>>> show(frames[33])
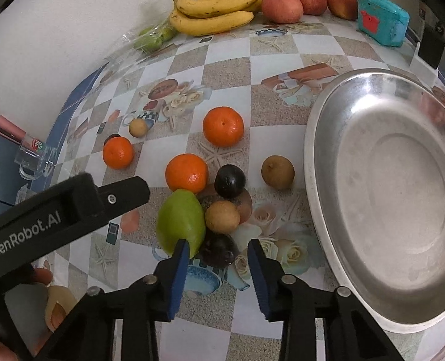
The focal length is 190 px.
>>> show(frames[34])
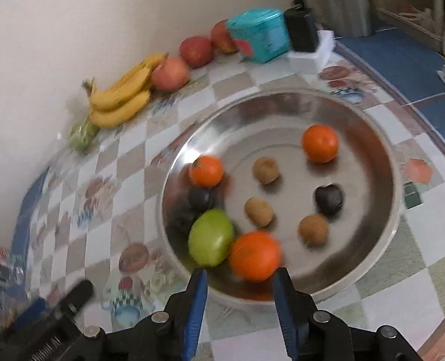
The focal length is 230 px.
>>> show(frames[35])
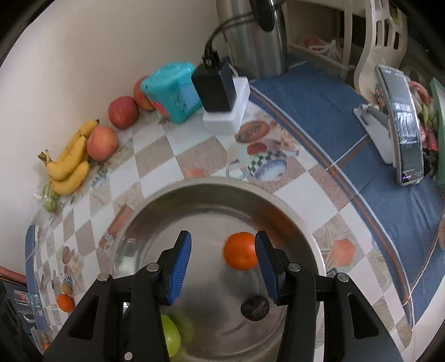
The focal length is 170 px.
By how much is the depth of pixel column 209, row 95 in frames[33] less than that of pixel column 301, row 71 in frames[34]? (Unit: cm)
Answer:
9.7
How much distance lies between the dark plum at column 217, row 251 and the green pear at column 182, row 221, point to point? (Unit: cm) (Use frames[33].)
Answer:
3.2
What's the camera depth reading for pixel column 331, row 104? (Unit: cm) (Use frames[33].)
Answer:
13.0
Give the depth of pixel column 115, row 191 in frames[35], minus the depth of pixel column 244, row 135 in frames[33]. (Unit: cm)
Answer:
7.3
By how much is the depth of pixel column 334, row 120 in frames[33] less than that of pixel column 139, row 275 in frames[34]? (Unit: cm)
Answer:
9.9
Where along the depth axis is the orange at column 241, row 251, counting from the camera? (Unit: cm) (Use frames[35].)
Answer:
14.0
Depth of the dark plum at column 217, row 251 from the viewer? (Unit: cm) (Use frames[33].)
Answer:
12.5
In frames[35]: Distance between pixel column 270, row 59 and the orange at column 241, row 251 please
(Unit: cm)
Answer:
33.7
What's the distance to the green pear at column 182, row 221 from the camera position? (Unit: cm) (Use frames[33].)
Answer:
12.4
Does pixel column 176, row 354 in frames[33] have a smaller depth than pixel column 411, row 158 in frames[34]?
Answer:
yep
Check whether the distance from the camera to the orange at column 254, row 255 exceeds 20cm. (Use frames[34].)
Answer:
nope
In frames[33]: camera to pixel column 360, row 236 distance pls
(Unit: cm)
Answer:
11.2
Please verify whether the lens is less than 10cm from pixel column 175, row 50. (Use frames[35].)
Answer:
nope
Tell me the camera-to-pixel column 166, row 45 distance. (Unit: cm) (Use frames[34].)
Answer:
47.1
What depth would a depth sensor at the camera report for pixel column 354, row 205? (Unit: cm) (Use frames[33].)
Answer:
12.2
